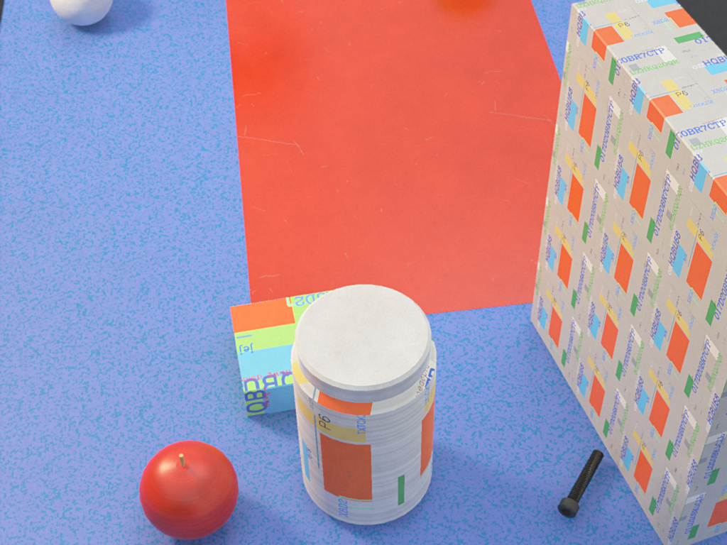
[request] i need the depth for the spot at (471, 482)
Round it.
[reply] Approximately 78 cm
[request] The bolt located at (580, 485) vs the jar located at (365, 402): is the first one nearer the camera? Yes or no?
[reply] No
[request] Tell me the distance between the camera and the spot at (98, 64). Round it.
[reply] Approximately 107 cm
[request] What's the depth to the spot at (80, 134)? Round it.
[reply] Approximately 101 cm
[request] Camera-to-spot at (595, 67) range? Round it.
[reply] Approximately 66 cm
[request] Which is the closer of the two, the spot at (689, 127) or the spot at (401, 306)?
[reply] The spot at (689, 127)
[request] What distance is the spot at (713, 442) from the camera at? Round it.
[reply] Approximately 66 cm
